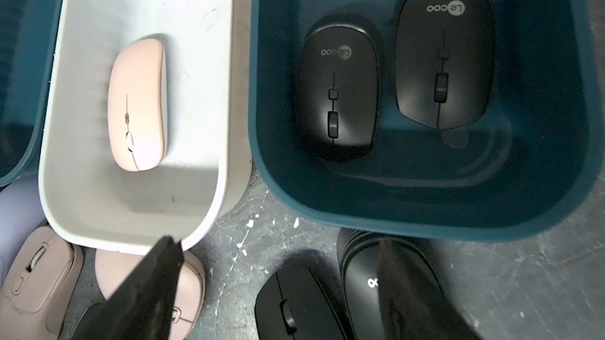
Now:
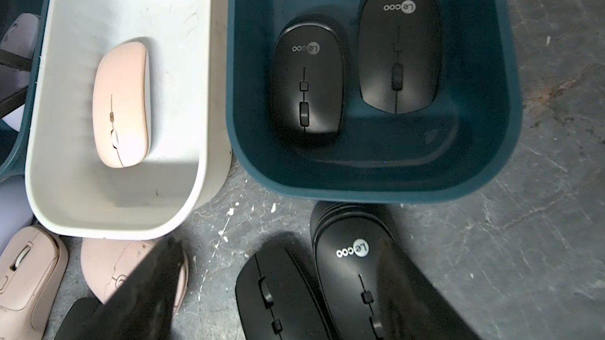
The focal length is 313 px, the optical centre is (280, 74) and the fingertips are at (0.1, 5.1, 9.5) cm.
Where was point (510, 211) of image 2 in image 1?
[570, 245]
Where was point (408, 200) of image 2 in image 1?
[453, 236]
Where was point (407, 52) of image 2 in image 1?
[453, 59]
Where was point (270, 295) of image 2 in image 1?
[292, 320]
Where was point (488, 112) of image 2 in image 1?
[552, 135]
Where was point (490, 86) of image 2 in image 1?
[555, 103]
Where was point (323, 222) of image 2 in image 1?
[351, 247]
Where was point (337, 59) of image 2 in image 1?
[371, 64]
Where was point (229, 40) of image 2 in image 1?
[253, 41]
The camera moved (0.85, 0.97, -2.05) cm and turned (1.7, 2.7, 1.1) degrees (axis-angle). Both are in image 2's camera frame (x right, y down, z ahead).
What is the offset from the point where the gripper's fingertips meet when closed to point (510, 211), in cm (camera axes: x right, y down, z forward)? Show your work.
Match in image 1: (570, 245)
Lens distortion: small
Without the rotation = (570, 245) rotated by (-1.7, -2.7, -1.1) degrees = (551, 244)
Shift in x = 551 − 510 = 41 px
Pixels from centre = 551 − 280 = 271 px
Depth = (focal length × move right − pixels from centre × move ahead) / shift = (313 × 0.85 − 271 × (-2.05)) / 41 = (266.05 − (-555.55)) / 41 = 821.6 / 41 = 20.0 cm
Right of the camera ≈ 14.8 cm
Down from the camera ≈ 8.2 cm
From the fingertips = (right, down, depth) − fingertips = (14.8, 8.2, 20.0) − (0.1, 5.1, 9.5) = (14.7, 3.1, 10.5) cm
If I closed now, would that point be between the fingertips? no
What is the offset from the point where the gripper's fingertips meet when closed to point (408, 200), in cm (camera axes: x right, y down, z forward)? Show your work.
Match in image 1: (453, 236)
Lens distortion: small
Without the rotation = (453, 236) rotated by (-1.7, -2.7, -1.1) degrees = (440, 241)
Shift in y = 241 − 200 = 41 px
Pixels from centre = 241 − 74 = 167 px
Depth = (focal length × move down − pixels from centre × move ahead) / shift = (313 × 0.97 − 167 × (-2.05)) / 41 = (303.61 − (-342.35)) / 41 = 645.96 / 41 = 15.8 cm
Right of the camera ≈ 6.5 cm
Down from the camera ≈ 6.0 cm
From the fingertips = (right, down, depth) − fingertips = (6.5, 6.0, 15.8) − (0.1, 5.1, 9.5) = (6.4, 0.9, 6.3) cm
If I closed now, would that point be between the fingertips? no
